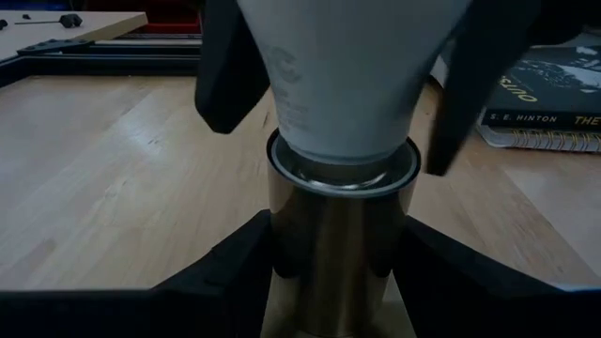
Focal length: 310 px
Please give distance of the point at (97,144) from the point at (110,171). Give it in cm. approximately 4.9 cm
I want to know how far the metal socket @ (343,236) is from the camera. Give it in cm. approximately 7.5 cm
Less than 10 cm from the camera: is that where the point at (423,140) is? no
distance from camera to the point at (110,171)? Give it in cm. approximately 20.6 cm
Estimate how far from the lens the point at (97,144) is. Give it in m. approximately 0.238 m
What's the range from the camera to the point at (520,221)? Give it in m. approximately 0.166 m
